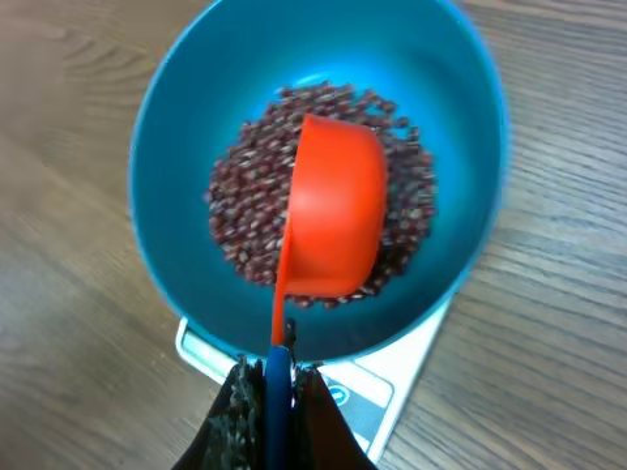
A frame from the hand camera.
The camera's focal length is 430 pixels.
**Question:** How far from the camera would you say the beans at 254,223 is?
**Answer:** The beans at 254,223 appears at a camera distance of 22.2 cm.

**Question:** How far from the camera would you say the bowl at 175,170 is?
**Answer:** The bowl at 175,170 appears at a camera distance of 22.3 cm.

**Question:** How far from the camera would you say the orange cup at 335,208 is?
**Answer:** The orange cup at 335,208 appears at a camera distance of 14.4 cm.

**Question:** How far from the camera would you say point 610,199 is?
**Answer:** Point 610,199 appears at a camera distance of 22.0 cm.

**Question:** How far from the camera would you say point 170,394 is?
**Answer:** Point 170,394 appears at a camera distance of 31.0 cm.

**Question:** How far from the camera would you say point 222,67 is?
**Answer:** Point 222,67 appears at a camera distance of 21.6 cm.

